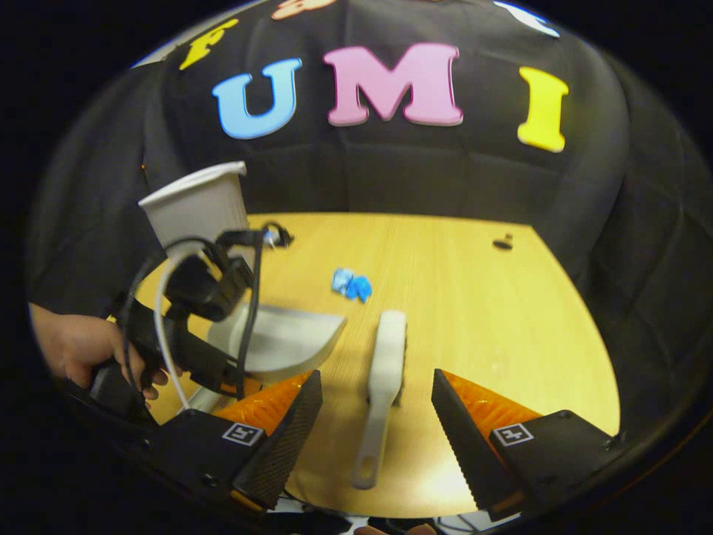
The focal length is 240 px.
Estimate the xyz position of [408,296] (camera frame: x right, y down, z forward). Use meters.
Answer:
(0.081, 0.051, 0.366)

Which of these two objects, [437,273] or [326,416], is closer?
[326,416]

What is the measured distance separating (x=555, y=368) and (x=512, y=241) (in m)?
0.359

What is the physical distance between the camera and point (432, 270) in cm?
41.2

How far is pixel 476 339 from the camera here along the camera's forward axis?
0.924 feet

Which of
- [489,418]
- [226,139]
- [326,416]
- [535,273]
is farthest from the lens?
[226,139]

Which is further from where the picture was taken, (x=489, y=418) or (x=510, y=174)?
(x=510, y=174)

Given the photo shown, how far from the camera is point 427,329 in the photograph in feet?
1.010

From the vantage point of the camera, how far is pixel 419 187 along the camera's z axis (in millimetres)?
522

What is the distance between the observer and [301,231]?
1.861 ft

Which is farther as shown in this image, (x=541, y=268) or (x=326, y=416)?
(x=541, y=268)

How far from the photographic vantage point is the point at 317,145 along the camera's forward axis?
493 millimetres

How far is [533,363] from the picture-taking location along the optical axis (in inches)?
8.92

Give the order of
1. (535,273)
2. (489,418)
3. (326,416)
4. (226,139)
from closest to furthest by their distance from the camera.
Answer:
(489,418) < (326,416) < (535,273) < (226,139)

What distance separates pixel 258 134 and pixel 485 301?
26.11 inches

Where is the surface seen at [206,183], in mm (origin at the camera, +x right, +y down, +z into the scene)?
(-229, -145, 287)

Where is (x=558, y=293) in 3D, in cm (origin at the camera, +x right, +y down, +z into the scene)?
(36.8, 5.3, 31.7)

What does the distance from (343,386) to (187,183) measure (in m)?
0.382

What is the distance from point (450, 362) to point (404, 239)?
31.9 cm

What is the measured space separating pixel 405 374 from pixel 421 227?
40.3 cm

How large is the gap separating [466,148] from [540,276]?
0.350 metres

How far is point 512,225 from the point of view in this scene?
531 mm

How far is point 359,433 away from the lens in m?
0.195
